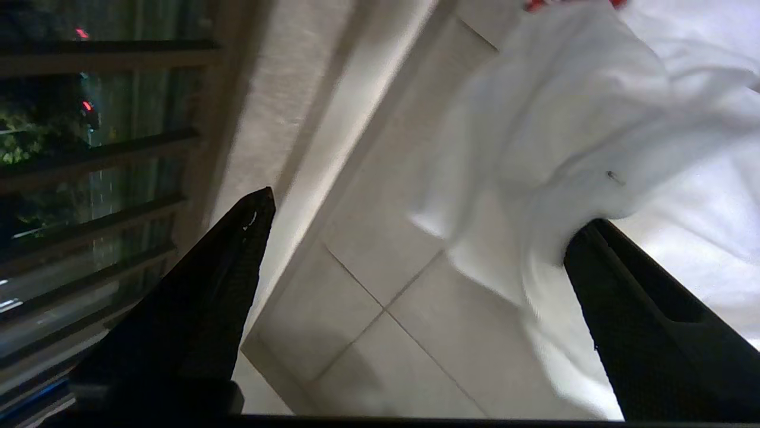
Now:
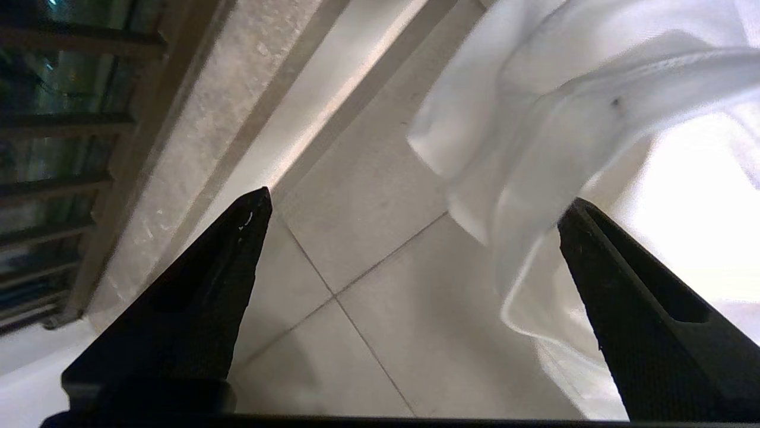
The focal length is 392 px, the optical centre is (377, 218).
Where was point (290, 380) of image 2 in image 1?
[359, 389]
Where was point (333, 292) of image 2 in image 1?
[383, 305]
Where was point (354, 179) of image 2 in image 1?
[383, 201]
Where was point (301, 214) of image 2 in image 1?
[341, 239]
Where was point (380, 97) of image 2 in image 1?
[392, 125]
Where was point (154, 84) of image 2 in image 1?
[199, 163]
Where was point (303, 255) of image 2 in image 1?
[349, 275]
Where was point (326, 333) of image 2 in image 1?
[383, 342]
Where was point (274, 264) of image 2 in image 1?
[325, 286]
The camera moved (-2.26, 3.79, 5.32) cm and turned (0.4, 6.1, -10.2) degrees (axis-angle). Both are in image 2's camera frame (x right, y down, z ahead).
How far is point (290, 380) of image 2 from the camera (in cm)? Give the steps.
Match in image 1: (359, 389)
Lens distortion: small
With the camera's turn undone = (359, 389) rotated by (-0.4, -6.1, 10.2) degrees = (286, 385)
Parallax in y = 385 - 380 = 5 px, too small to triangulate
Depth: about 97.3 cm
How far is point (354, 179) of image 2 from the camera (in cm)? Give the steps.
Match in image 1: (383, 201)
Lens distortion: small
With the camera's turn undone = (383, 201) rotated by (-0.4, -6.1, 10.2) degrees = (344, 201)
Parallax in y = 201 - 179 = 22 px
Pixels from centre = 201 - 218 = -17 px
Depth = (focal length * move down - pixels from centre * move ahead) / parallax = (392 * 3.79 - (-17) * 5.32) / 22 = (1485.68 - (-90.44)) / 22 = 1576.12 / 22 = 71.6 cm
